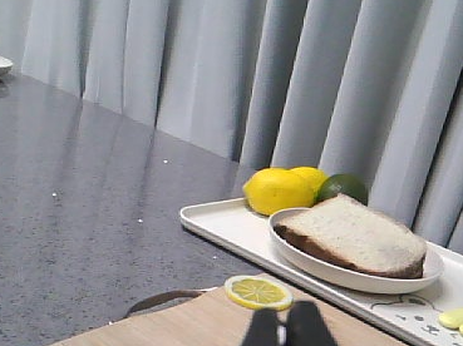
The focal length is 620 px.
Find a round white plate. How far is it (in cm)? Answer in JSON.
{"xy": [343, 277], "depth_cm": 58.7}
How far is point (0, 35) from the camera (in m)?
1.467
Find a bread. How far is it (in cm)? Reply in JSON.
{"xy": [343, 233], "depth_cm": 63.9}
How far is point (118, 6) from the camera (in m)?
1.182
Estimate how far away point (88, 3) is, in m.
1.269
